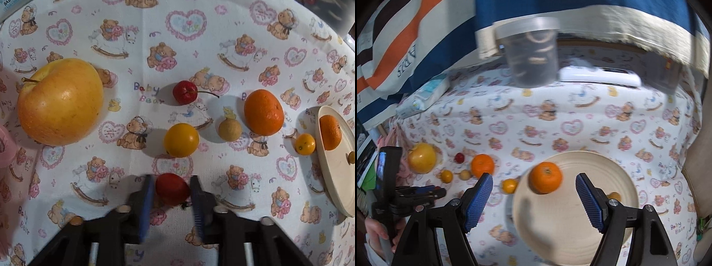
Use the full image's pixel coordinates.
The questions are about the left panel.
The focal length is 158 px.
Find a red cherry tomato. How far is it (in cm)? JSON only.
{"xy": [172, 188], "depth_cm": 11.1}
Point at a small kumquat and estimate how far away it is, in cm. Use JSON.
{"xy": [305, 143], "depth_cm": 13.5}
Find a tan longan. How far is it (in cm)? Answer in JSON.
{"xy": [230, 130], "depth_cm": 14.1}
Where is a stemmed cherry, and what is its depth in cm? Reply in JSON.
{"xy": [184, 92], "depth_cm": 15.7}
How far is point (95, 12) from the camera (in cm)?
9.7
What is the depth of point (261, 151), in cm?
15.1
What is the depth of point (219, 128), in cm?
14.7
